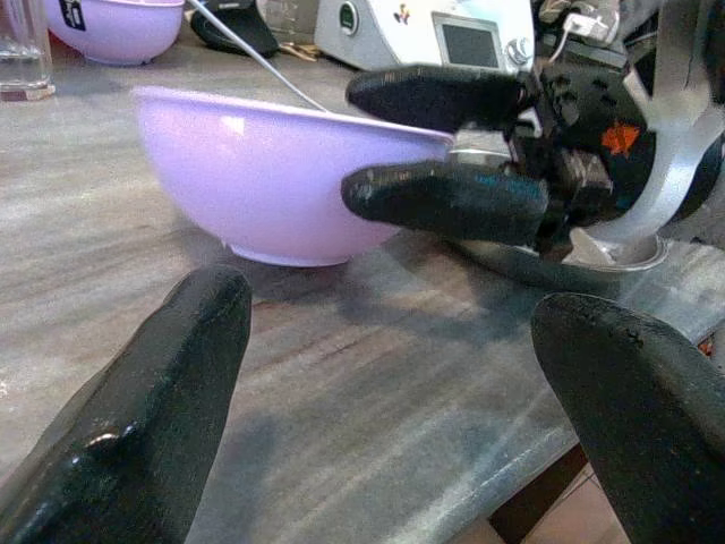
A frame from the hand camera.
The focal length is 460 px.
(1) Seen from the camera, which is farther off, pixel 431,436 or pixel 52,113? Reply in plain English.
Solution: In terms of distance to the camera, between pixel 431,436 and pixel 52,113 the larger belongs to pixel 52,113.
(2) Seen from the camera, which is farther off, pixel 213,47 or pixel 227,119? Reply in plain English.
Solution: In terms of distance to the camera, between pixel 213,47 and pixel 227,119 the larger belongs to pixel 213,47.
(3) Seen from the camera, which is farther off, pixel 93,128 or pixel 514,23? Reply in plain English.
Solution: In terms of distance to the camera, between pixel 93,128 and pixel 514,23 the larger belongs to pixel 514,23.
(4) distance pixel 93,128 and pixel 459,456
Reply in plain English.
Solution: As the crow flies, pixel 93,128 to pixel 459,456 is 32.5 centimeters.
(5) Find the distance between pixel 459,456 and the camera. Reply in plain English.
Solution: The distance from the camera to pixel 459,456 is 16.9 centimeters.
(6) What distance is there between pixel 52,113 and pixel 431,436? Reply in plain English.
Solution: As the crow flies, pixel 52,113 to pixel 431,436 is 34.9 centimeters.
